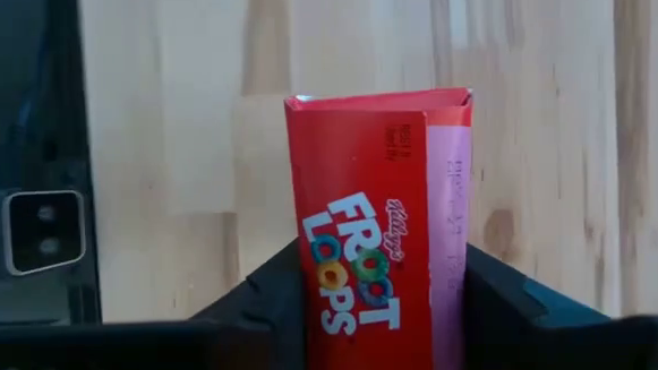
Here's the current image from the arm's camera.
### Assess if point (526, 300) is at a larger distance from the camera than point (41, 286).
Nope

### Distance of point (52, 298) from the lens? Use a full sentence.
Point (52, 298) appears at a camera distance of 24.3 centimeters.

### What's the z-distance of point (296, 269) from the camera? Use a full sentence.
Relative to the camera, point (296, 269) sits at a depth of 8.0 centimeters.

### How far back from the lens is point (338, 95)? Use a full sentence.
The estimated depth of point (338, 95) from the camera is 21.2 centimeters.

### For the log: distance between point (249, 258) and point (500, 312)? Use a full sentence.
The distance from point (249, 258) to point (500, 312) is 17.8 centimeters.

### From the camera, how far is point (500, 312)? Use a full sentence.
In this image, the depth of point (500, 312) is roughly 6.6 centimeters.

### Tell me the distance between point (338, 95) and point (52, 298). Use a full sentence.
Going straight from point (338, 95) to point (52, 298) covers 22.5 centimeters.

### Tell me the distance between the camera and point (249, 258). Use a full sentence.
The distance from the camera to point (249, 258) is 22.4 centimeters.

